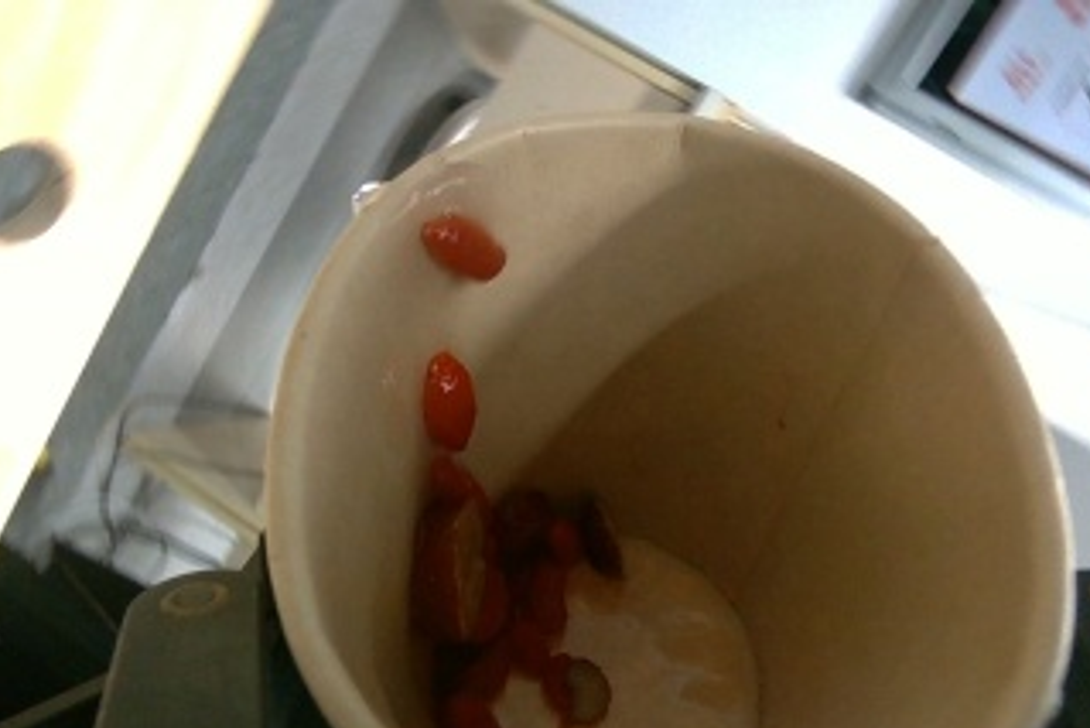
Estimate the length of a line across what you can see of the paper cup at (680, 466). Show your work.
True size ~ 7.3 cm
Edges: (271, 466), (1050, 466)
Size in the image = 1050 - 271 = 779 px
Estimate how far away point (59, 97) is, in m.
0.32
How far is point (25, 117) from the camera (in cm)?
30.6
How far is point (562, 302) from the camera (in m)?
0.12
